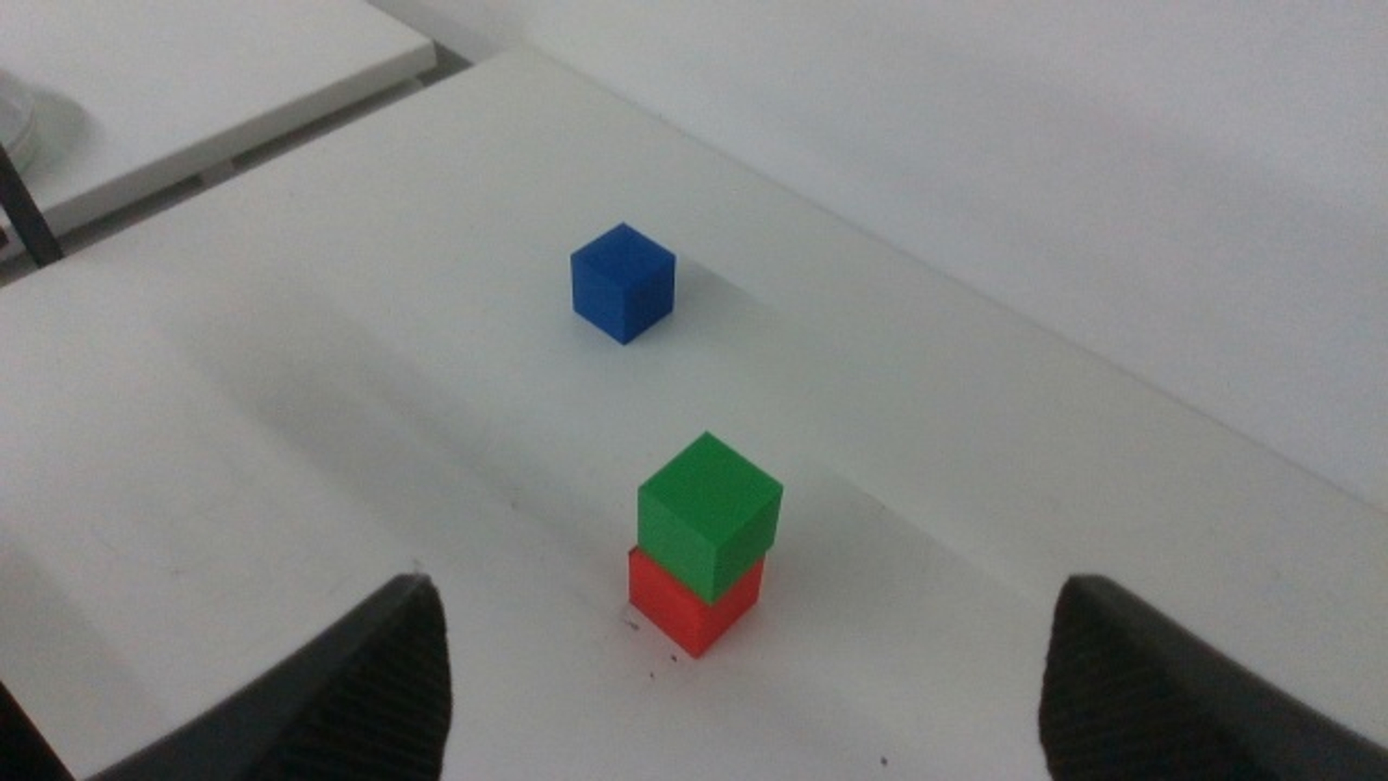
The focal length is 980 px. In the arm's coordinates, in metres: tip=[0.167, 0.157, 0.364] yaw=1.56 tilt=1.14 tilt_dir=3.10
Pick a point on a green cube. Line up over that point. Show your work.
Green cube: at (710, 515)
Spot straight below the gripper: below the image
Offset right in the image ≈ 0.017 m
Offset up in the image ≈ 0.218 m
Image right, in the arm's axes = (cos(yaw), sin(yaw)) = (cos(1.56), sin(1.56)) = (0.011, 1.000)
Image up, in the arm's axes = (-sin(yaw), cos(yaw)) = (-1.000, 0.011)
Move = offset right × image right + offset up × image up = 0.017 × (0.011, 1.000) + 0.218 × (-1.000, 0.011) = (-0.218, 0.019) m
Goal = tip + move = (0.167, 0.157) + (-0.218, 0.019) = (-0.051, 0.176) m
Distance to move = √((-0.218)² + 0.019²) = 0.219 m
Lined up already (within 0.02 m)? 0.219 ≥ 0.02, so no
